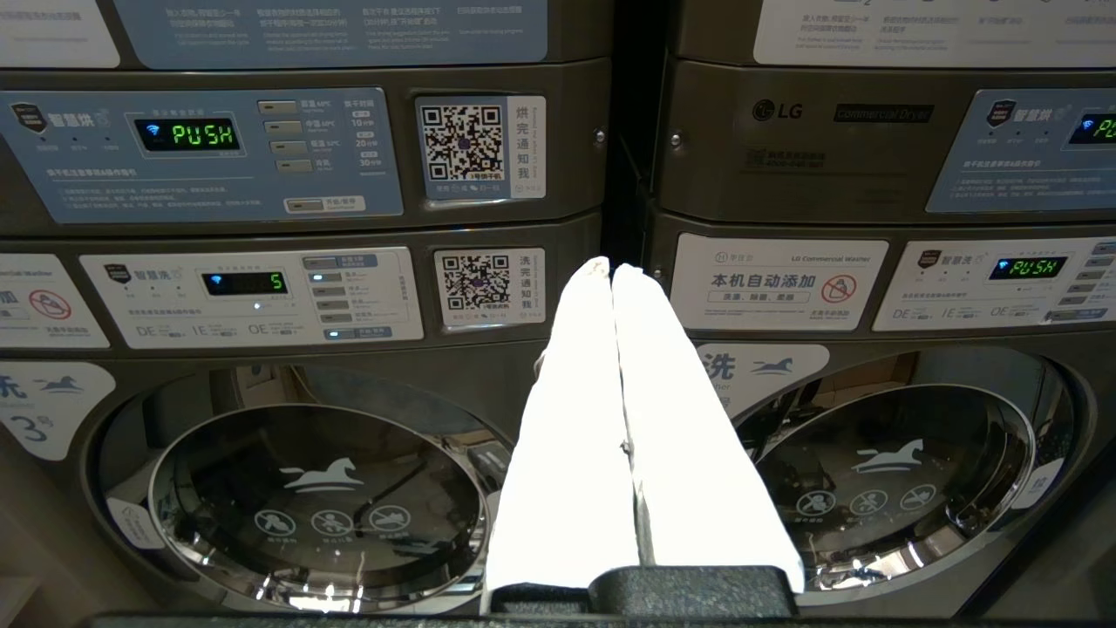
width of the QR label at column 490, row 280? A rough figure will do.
10 cm.

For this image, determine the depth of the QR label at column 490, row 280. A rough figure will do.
55 cm.

